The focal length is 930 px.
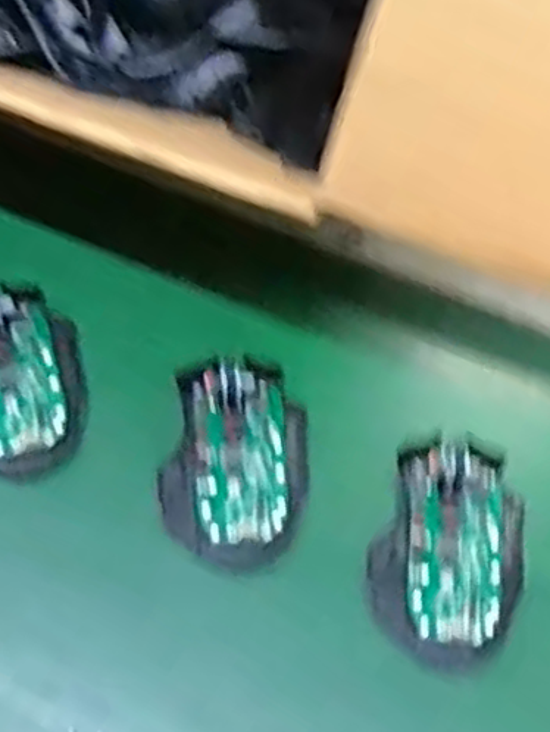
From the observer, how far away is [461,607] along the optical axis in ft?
1.411

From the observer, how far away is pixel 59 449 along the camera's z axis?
481mm

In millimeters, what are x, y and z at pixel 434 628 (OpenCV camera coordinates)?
(75, 123, 425)

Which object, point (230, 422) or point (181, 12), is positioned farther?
point (181, 12)

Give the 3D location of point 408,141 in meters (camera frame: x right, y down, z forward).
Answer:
(0.060, -0.100, 0.418)

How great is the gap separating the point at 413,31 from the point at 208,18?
0.176 meters

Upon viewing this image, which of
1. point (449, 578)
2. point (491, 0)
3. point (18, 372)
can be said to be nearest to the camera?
point (491, 0)

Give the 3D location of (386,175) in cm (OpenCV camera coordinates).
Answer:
(5.1, -8.6, 42.5)

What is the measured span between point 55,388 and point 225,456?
10.0cm

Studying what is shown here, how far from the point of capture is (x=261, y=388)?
1.604 feet

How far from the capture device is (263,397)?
0.488 meters

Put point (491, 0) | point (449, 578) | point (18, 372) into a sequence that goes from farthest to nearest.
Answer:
1. point (18, 372)
2. point (449, 578)
3. point (491, 0)

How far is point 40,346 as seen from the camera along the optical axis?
0.513 meters

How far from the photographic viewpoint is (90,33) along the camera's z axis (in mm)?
533

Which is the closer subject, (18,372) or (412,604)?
(412,604)

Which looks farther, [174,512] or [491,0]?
[174,512]

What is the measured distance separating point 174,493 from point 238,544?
0.142 feet

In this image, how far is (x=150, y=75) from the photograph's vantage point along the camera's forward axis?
54.1cm

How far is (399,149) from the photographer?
419 mm

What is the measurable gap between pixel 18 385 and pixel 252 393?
0.123 meters

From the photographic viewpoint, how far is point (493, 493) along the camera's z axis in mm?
466

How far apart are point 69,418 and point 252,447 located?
9.7cm

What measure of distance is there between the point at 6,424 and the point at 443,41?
0.920 ft
